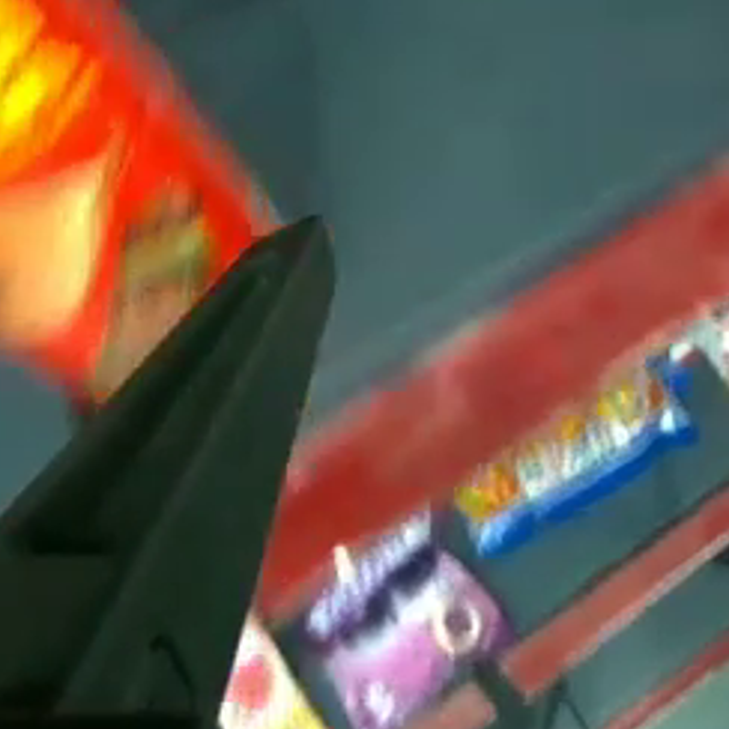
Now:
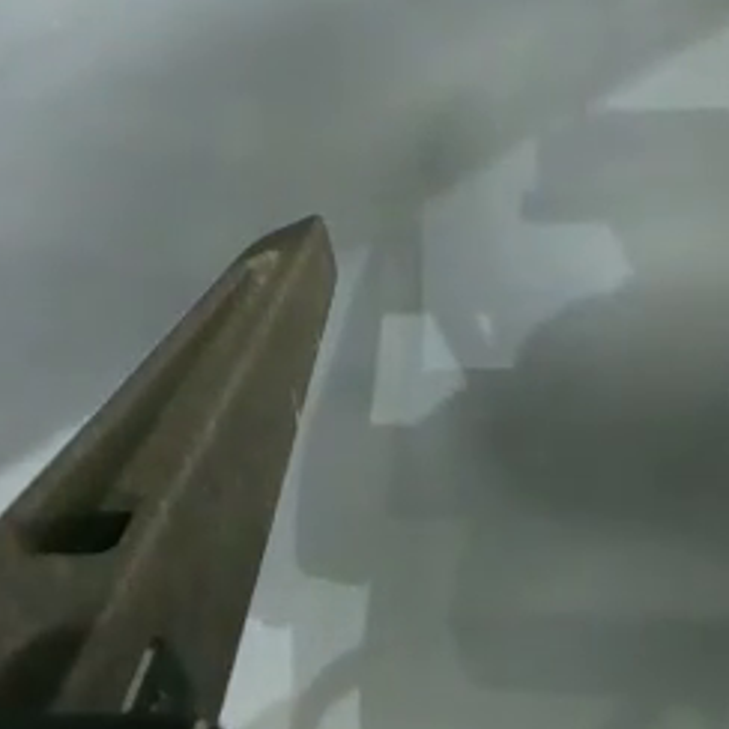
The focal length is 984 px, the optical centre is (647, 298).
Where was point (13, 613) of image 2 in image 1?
on the gripper
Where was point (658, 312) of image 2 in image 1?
out of view
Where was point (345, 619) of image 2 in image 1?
out of view
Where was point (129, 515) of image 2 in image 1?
on the gripper
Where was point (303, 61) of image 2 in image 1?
out of view
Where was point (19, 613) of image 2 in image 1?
on the gripper
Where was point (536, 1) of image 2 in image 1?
out of view
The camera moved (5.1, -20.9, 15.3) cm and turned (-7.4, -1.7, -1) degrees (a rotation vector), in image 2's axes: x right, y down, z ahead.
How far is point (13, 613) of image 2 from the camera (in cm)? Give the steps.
In image 1: it moves with the camera, so can't triangulate
Estimated depth ≈ 7.2 cm
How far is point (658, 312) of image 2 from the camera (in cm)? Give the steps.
In image 1: out of view, so can't triangulate
Estimated depth ≈ 15.9 cm
